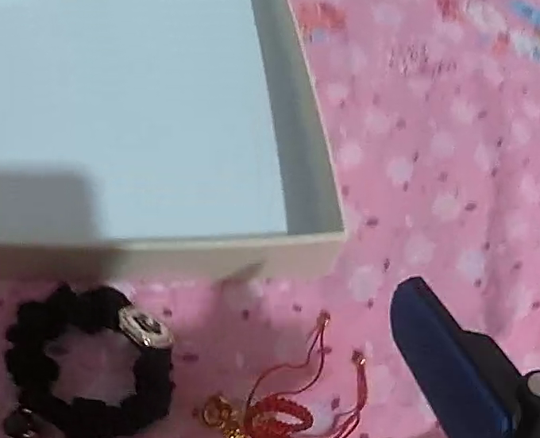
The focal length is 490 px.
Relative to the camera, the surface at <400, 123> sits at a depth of twenty-six centimetres.
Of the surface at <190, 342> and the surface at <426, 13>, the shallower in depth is the surface at <190, 342>.
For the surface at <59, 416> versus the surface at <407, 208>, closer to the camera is the surface at <59, 416>.
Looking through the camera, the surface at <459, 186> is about twenty-four centimetres away.
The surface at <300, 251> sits eighteen centimetres from the camera.
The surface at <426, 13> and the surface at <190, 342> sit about twenty-seven centimetres from each other.
